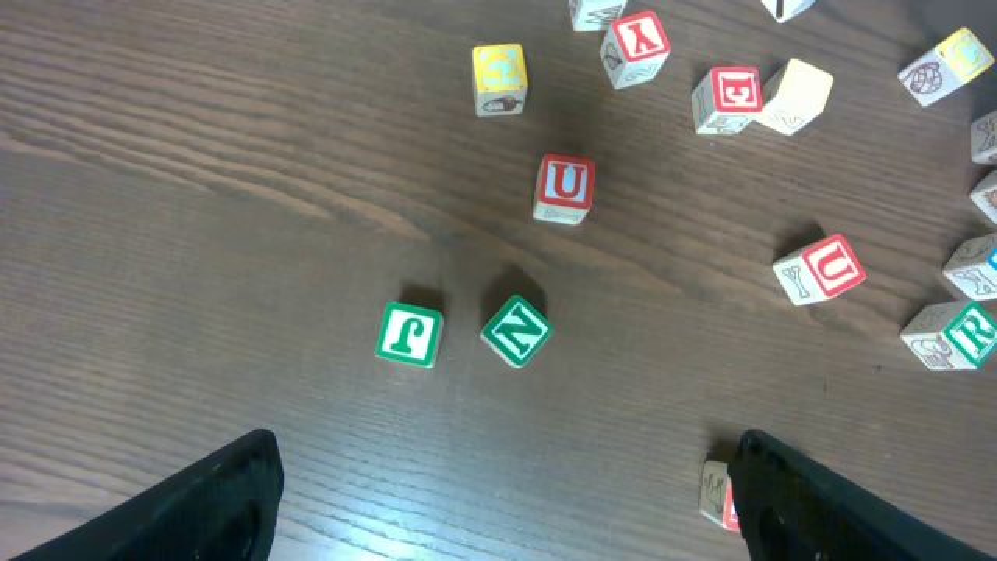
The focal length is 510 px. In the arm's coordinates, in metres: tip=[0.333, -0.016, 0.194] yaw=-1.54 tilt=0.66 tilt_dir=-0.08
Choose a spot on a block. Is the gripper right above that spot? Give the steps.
Block: at (818, 271)
Spot straight below the gripper: (470, 410)
Offset right in the image ~ 0.197 m
Offset up in the image ~ 0.079 m
Image right, in the arm's axes = (cos(yaw), sin(yaw)) = (cos(-1.54), sin(-1.54)) = (0.031, -1.000)
Image up, in the arm's axes = (-sin(yaw), cos(yaw)) = (1.000, 0.031)
Move = offset right * image right + offset up * image up = 0.197 * (0.031, -1.000) + 0.079 * (1.000, 0.031) = (0.085, -0.195) m
Target = tip + move = (0.333, -0.016) + (0.085, -0.195) = (0.418, -0.211) m
Length of the move = sqrt(0.085**2 + (-0.195)**2) = 0.213 m
Lined up (within 0.02 m)? 0.213 >= 0.02, so no
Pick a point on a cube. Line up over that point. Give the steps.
Cube: at (951, 335)
Spot straight below the gripper: (470, 410)
Offset right in the image ~ 0.272 m
Offset up in the image ~ 0.043 m
Image right, in the arm's axes = (cos(yaw), sin(yaw)) = (cos(-1.54), sin(-1.54)) = (0.031, -1.000)
Image up, in the arm's axes = (-sin(yaw), cos(yaw)) = (1.000, 0.031)
Move = offset right * image right + offset up * image up = 0.272 * (0.031, -1.000) + 0.043 * (1.000, 0.031) = (0.051, -0.271) m
Target = tip + move = (0.333, -0.016) + (0.051, -0.271) = (0.384, -0.287) m
Length of the move = sqrt(0.051**2 + (-0.271)**2) = 0.276 m
Lined up already (within 0.02 m)? 0.276 >= 0.02, so no
